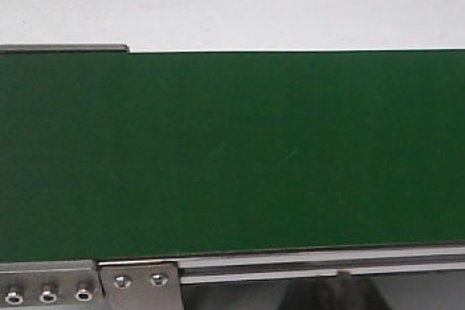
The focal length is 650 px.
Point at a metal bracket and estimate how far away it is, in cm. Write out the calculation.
Position in the image: (141, 292)
Edge pixels: (111, 308), (180, 297)
Size in the image = √((180 - 111)² + (308 - 297)²) = 70 px
Real size ≈ 3.3 cm
Depth = focal length × real size / size in the image = 650 × 3.3 / 70 = 30.6 cm
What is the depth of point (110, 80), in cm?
36.8
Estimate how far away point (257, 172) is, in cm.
32.8
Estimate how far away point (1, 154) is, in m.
0.324
